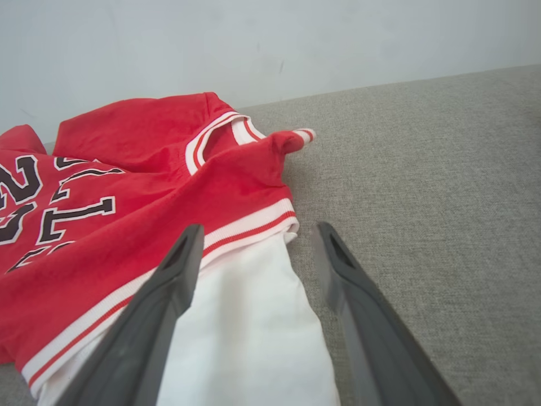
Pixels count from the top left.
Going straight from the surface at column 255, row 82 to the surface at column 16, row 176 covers 37.0 centimetres.
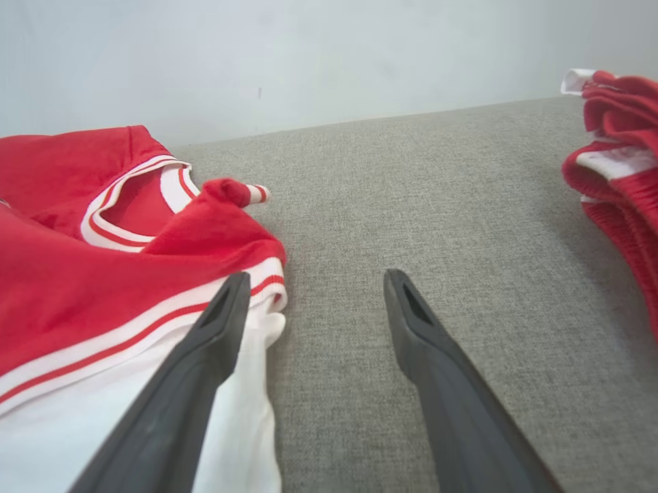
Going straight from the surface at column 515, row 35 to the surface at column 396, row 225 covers 36.6 centimetres.
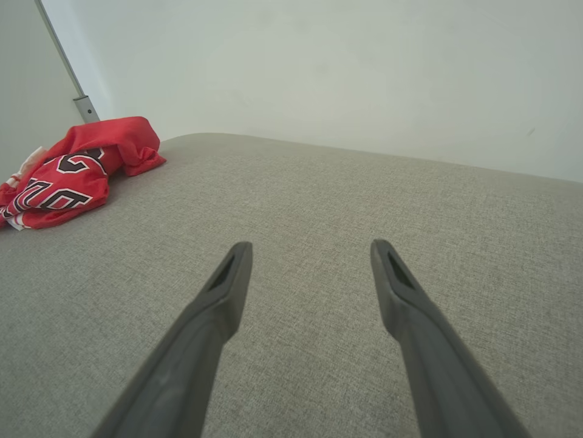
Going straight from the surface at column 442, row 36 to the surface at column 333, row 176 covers 27.8 centimetres.
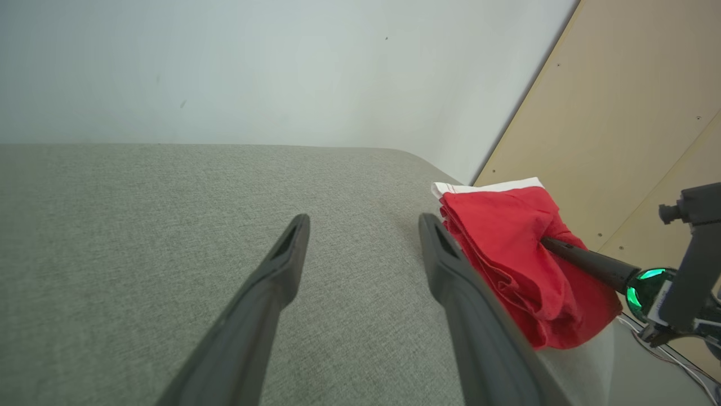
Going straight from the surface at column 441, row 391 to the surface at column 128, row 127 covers 50.2 centimetres.
